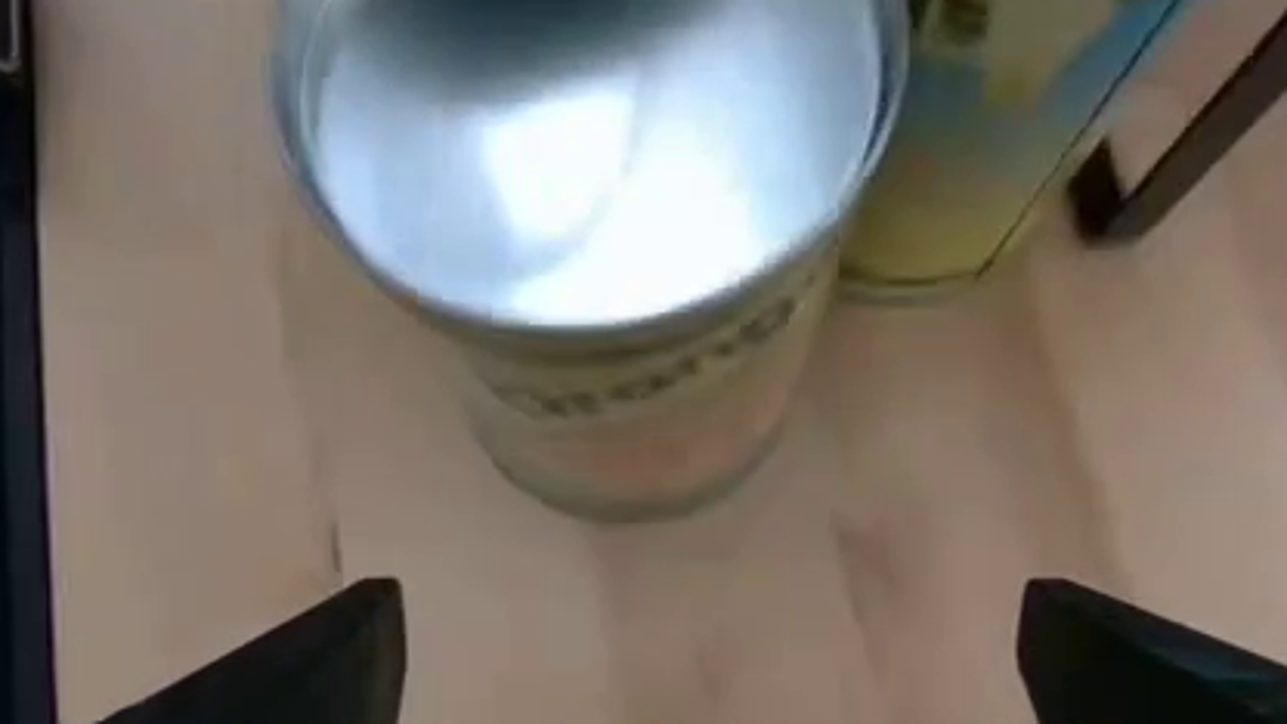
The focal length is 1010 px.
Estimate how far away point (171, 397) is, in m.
0.201
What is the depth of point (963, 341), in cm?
19.7
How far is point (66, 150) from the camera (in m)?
0.218
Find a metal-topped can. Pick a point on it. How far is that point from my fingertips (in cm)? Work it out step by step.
Where the fingertips would meet: pixel (731, 615), depth ≈ 10.9 cm
Metal-topped can: pixel (595, 54), depth ≈ 10.6 cm
Forward = object depth - fingertip depth = 10.6 - 10.9 = -0.3 cm
Right of the fingertips ≈ -1.5 cm
Down from the fingertips ≈ -6.0 cm
Distance = √(forward² + right² + down²) = √((-0.3)² + (-1.5)² + (-6.0)²) = 6.2 cm
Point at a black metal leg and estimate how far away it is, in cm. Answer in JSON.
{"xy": [1118, 215], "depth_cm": 19.3}
